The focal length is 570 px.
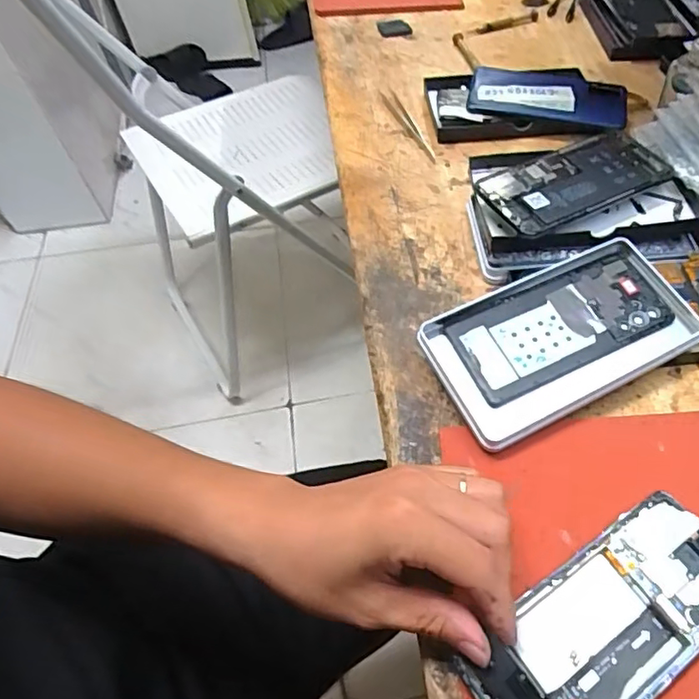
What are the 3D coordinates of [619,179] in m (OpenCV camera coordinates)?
(0.220, -0.136, 0.432)

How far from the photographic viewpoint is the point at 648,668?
0.841ft

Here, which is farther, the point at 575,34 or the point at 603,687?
the point at 575,34

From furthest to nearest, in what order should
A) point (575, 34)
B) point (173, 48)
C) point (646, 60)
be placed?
point (173, 48) → point (575, 34) → point (646, 60)

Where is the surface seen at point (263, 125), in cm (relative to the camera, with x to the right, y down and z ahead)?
(-14.3, -41.8, 114.9)

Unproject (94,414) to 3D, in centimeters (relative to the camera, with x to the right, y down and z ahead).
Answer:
(-15.1, 4.2, 39.9)

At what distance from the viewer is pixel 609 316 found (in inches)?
15.20

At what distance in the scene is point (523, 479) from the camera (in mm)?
339

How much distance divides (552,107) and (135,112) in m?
0.504

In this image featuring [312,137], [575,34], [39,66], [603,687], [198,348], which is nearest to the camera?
[603,687]

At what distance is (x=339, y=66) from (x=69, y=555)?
0.558 m

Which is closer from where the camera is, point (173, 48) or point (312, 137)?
point (312, 137)

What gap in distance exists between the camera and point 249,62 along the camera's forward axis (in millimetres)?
1938

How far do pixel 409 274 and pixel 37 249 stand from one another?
1.340 metres

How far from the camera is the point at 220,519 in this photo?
312mm

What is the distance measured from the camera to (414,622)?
0.274 m

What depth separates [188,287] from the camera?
1448 millimetres

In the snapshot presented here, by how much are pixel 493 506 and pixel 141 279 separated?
1.321m

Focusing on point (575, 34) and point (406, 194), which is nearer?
point (406, 194)

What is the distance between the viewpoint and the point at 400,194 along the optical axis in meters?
0.529

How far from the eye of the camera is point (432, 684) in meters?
0.284

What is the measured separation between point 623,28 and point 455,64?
205mm

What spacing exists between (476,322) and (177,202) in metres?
0.812
